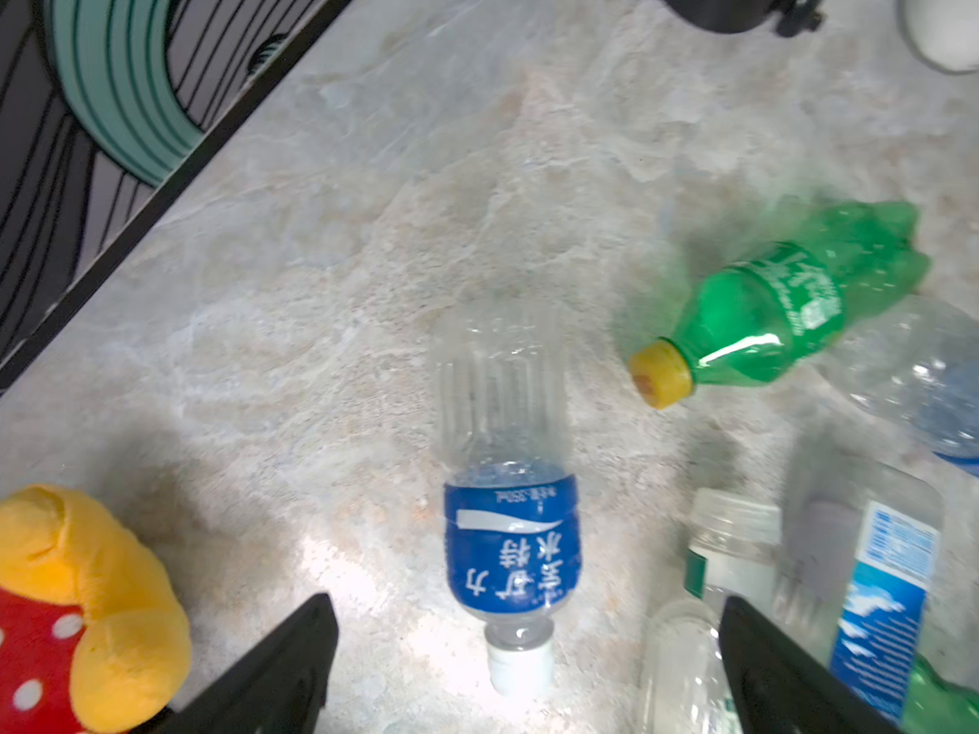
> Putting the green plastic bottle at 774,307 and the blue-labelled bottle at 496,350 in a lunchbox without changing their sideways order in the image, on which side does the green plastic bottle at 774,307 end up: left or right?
right
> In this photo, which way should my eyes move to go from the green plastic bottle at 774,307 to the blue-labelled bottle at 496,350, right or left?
left
